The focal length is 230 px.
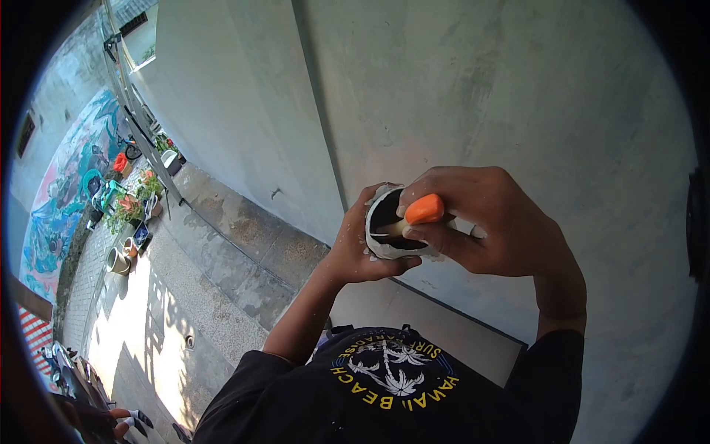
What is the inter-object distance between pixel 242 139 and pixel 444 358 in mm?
1259

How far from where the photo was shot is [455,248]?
15.8 centimetres

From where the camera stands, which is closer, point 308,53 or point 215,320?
point 308,53

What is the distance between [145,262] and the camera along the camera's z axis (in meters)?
1.651

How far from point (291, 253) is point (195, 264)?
984mm

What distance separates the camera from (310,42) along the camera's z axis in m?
0.372

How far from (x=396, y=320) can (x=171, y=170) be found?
327.9cm

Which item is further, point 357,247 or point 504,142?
point 504,142

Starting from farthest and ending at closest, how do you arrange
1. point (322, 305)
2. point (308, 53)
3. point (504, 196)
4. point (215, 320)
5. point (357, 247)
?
point (215, 320) → point (308, 53) → point (322, 305) → point (357, 247) → point (504, 196)

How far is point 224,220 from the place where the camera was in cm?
186.9

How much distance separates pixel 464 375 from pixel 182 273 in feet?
7.406

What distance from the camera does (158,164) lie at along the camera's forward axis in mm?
1645

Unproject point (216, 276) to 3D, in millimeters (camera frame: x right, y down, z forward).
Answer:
(-1163, 425, 1592)

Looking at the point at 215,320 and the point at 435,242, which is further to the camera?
the point at 215,320

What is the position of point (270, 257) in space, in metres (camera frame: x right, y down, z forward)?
(-0.669, 0.250, 1.665)

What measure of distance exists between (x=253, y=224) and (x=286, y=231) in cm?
34.3

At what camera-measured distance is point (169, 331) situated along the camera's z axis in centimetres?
133.5

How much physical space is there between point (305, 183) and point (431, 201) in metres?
0.895

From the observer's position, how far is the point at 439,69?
1.004 feet

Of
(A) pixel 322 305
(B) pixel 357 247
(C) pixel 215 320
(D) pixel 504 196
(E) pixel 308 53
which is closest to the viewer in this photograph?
(D) pixel 504 196

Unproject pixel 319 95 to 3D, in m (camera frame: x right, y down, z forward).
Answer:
(-0.096, -0.328, 0.504)

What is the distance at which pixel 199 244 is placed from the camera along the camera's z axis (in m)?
1.753

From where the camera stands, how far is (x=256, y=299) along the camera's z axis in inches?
58.70
